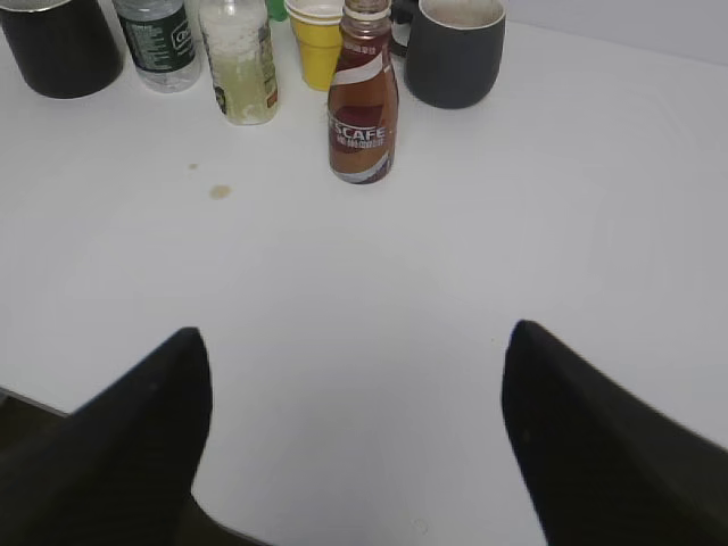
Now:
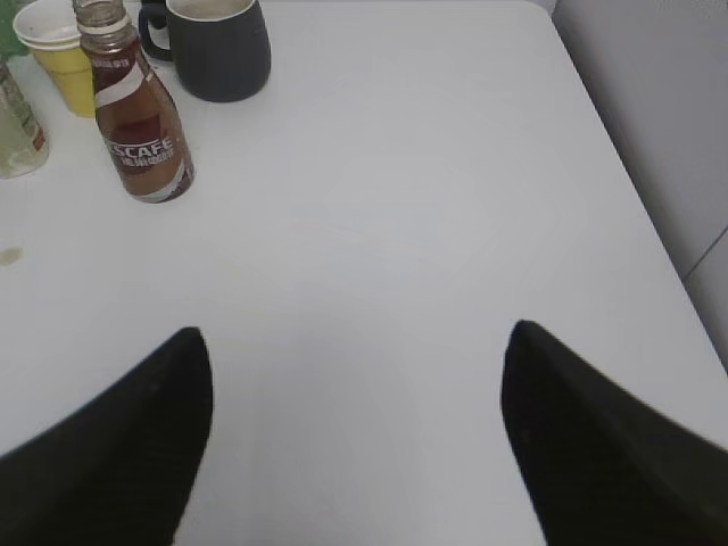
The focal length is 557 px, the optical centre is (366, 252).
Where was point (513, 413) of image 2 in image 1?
on the gripper
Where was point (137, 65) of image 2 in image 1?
[380, 55]
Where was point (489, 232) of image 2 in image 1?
[677, 318]
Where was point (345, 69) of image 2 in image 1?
[567, 105]
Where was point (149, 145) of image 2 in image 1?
[365, 130]
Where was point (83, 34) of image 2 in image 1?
[345, 16]
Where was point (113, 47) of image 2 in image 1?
[366, 34]
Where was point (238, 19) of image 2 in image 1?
[480, 32]
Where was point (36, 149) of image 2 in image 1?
[268, 106]
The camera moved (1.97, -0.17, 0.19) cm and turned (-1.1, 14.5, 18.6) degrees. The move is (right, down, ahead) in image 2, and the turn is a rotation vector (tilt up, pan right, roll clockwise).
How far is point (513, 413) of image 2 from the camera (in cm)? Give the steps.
Match in image 1: it moves with the camera, so can't triangulate
Depth ≈ 11.6 cm
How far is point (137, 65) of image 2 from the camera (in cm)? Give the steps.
Match in image 1: (380, 55)
Lens distortion: small
Corrected for the turn = (380, 55) rotated by (1.1, -14.5, -18.6) degrees = (169, 64)
Parallax in x = 169 − 137 = 32 px
Pixels from centre = 169 − 366 = -197 px
Depth = (focal length × move right − pixels from centre × move ahead) / parallax = (557 × 1.97 − (-197) × 0.19) / 32 = (1097.29 − (-37.43)) / 32 = 1134.72 / 32 = 35.5 cm
